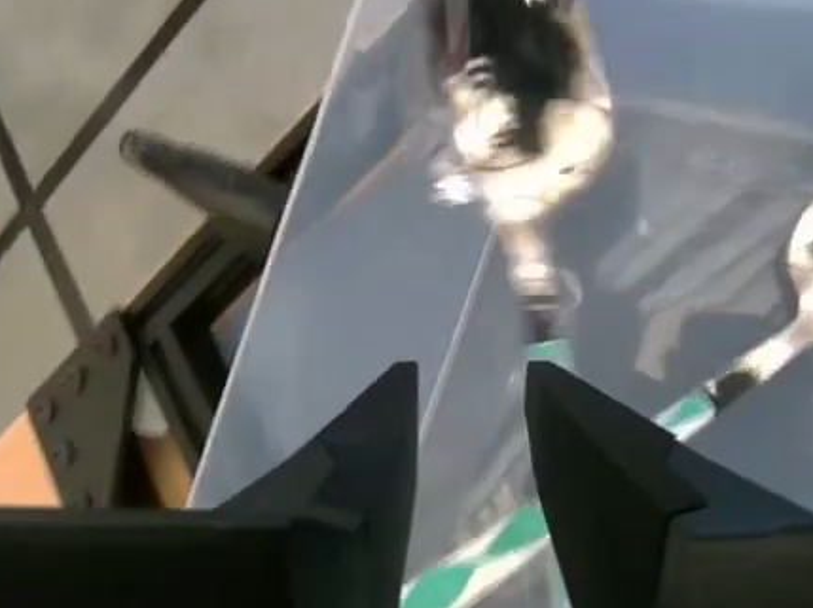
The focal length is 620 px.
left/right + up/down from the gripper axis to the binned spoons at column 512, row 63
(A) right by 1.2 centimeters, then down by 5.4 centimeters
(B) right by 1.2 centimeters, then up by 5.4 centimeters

B

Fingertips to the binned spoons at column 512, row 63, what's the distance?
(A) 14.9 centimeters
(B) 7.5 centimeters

B

